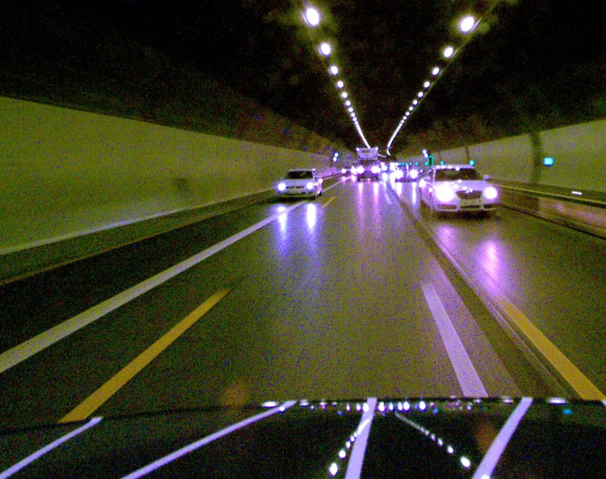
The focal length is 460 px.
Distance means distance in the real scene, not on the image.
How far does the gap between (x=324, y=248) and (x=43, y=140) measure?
6563 millimetres

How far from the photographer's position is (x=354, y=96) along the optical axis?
128 feet

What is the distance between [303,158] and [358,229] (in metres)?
34.7

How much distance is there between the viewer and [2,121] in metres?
9.47

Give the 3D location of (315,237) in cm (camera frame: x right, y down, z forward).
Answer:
(39, -7, 1091)

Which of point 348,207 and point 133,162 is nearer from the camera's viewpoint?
point 133,162

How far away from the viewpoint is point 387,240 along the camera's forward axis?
386 inches

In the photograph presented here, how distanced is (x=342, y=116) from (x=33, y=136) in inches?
1642

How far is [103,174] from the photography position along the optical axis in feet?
42.7

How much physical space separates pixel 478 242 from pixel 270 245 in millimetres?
4324

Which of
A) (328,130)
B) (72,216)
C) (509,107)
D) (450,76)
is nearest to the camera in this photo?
(72,216)

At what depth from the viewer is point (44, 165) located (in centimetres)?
1087

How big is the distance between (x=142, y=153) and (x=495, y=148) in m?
27.9

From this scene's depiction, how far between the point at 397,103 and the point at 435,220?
1488 inches

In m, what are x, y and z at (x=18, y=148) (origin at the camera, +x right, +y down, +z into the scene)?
(-5.59, -1.88, 10.09)

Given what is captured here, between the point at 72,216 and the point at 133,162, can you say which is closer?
the point at 72,216

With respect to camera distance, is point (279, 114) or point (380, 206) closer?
point (380, 206)

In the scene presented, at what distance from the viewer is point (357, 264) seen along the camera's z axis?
7.72 meters

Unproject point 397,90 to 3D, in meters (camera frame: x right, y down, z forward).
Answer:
(8.46, -13.10, 38.57)

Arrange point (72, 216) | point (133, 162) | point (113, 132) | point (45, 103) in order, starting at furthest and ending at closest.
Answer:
1. point (133, 162)
2. point (113, 132)
3. point (72, 216)
4. point (45, 103)

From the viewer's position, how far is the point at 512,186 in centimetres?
2515

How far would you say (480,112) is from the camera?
31.5 metres

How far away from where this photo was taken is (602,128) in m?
16.8
